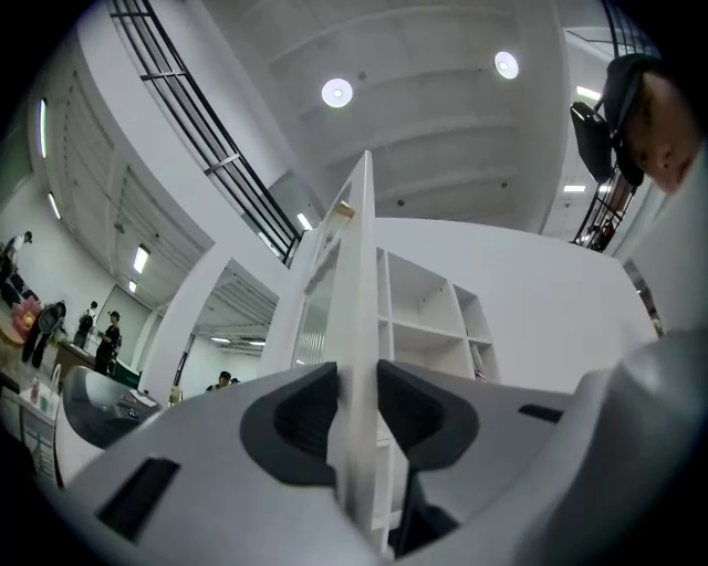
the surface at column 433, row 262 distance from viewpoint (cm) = 134
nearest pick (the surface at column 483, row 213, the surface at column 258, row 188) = surface at column 258, row 188
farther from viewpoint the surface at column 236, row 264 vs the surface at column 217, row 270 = surface at column 236, row 264
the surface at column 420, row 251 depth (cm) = 150
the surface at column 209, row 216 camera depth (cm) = 116
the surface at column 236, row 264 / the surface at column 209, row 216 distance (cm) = 55
